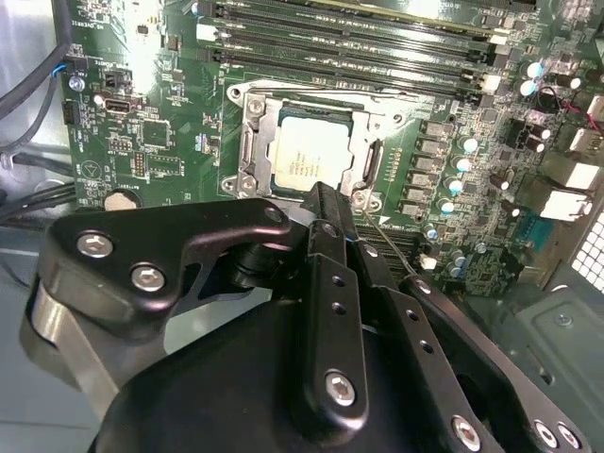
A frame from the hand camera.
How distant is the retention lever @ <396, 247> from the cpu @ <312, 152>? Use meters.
I get 0.091m.
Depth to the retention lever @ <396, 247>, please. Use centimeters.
25.8cm, roughly.
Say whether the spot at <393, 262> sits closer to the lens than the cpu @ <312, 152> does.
No
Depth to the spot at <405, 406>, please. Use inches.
Around 2.9in.
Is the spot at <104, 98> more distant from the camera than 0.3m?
No
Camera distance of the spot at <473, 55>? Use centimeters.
Looks like 20.1cm.
